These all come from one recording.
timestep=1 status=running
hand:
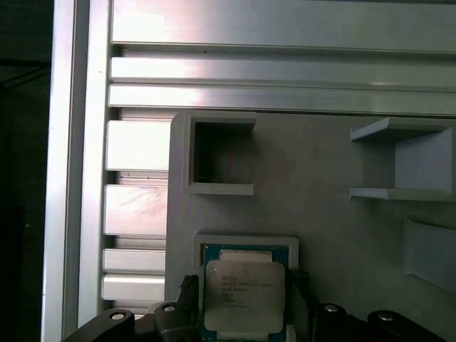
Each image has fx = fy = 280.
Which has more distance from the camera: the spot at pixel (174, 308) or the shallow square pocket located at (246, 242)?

The shallow square pocket located at (246, 242)

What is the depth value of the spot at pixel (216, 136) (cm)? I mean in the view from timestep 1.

16.5 cm

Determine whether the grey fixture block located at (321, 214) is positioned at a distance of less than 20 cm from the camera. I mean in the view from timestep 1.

Yes

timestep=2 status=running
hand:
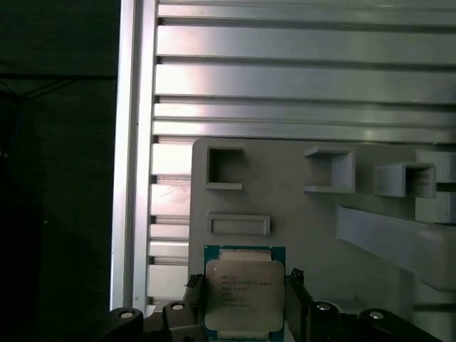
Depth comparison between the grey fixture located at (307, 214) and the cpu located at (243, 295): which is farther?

The grey fixture

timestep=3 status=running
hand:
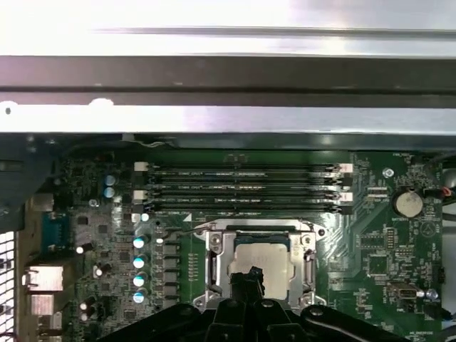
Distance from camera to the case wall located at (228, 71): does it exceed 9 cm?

No

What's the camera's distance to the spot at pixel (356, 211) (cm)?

22.1 cm

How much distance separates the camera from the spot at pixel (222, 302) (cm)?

11.2 cm

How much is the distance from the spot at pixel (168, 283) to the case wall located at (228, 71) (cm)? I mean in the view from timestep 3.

18.8 cm

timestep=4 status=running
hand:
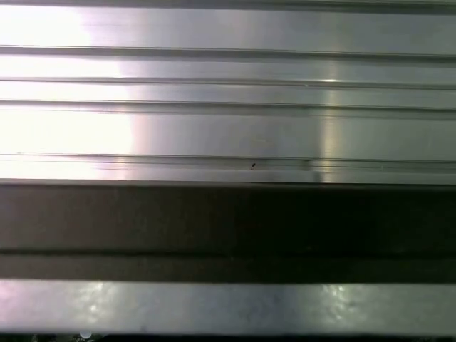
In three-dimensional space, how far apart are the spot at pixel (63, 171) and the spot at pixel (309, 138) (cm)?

19.1 cm

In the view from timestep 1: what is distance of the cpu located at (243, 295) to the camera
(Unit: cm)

14.8 cm

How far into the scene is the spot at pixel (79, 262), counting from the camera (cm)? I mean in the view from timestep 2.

109.5 cm

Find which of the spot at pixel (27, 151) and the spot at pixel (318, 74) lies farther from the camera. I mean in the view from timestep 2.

The spot at pixel (27, 151)

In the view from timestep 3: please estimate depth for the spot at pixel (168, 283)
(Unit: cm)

21.5 cm

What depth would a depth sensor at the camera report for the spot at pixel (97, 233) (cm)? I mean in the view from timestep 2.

109.8 cm

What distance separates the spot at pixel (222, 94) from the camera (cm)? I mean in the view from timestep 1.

17.6 cm

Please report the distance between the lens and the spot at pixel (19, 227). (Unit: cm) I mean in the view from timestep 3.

18.5 cm

